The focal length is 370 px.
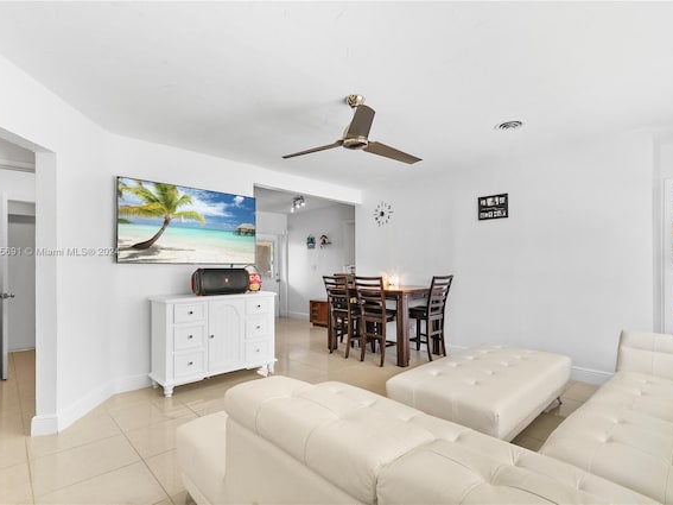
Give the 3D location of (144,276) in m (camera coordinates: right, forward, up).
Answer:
(-1.81, 3.51, -0.22)

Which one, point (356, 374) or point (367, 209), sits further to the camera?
point (367, 209)

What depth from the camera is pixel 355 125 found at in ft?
7.94

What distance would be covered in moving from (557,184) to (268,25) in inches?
130

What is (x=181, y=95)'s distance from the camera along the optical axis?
2555 mm

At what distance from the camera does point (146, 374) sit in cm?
348

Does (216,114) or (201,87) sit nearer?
(201,87)

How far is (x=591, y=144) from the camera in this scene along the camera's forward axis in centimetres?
350

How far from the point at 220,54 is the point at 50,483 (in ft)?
8.13

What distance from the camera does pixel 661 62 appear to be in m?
2.07

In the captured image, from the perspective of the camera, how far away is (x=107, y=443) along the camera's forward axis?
7.88 feet

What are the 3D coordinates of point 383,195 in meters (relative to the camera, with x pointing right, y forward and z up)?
(0.72, 5.46, 0.85)

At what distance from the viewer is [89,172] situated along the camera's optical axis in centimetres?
301

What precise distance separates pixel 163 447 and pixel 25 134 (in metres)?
2.12

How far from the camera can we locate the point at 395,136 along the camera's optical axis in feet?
10.9

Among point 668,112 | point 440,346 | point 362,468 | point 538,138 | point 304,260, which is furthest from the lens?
point 304,260

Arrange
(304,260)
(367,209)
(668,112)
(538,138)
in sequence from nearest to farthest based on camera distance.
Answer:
(668,112) → (538,138) → (367,209) → (304,260)

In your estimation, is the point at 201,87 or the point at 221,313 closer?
the point at 201,87

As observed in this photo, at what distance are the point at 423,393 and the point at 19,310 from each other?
5.28m

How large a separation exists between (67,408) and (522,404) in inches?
121

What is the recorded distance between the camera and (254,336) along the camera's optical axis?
12.4 ft

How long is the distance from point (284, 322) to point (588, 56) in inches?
253

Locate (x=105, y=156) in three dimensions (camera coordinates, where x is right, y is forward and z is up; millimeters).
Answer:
(-1996, 3227, 832)
